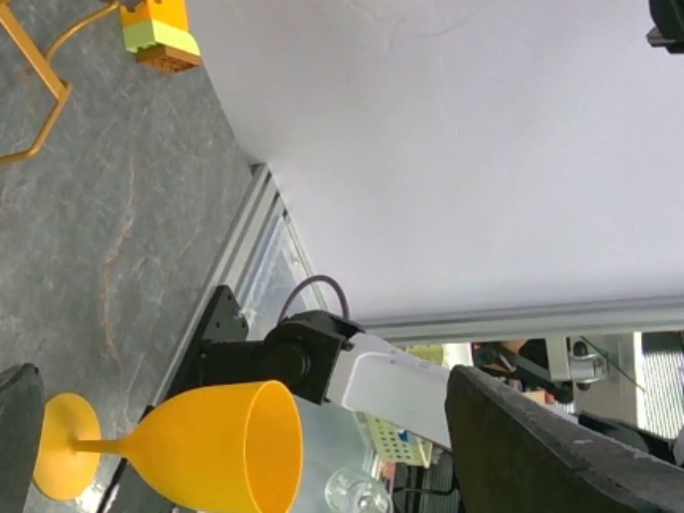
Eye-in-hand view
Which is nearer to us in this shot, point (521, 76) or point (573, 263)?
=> point (521, 76)
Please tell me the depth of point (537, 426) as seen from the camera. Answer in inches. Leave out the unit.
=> 4.3
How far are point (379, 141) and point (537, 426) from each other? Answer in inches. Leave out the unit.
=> 28.5
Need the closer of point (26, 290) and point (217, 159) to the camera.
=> point (26, 290)
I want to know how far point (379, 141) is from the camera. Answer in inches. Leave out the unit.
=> 32.1
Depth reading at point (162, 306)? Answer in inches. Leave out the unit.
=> 23.6
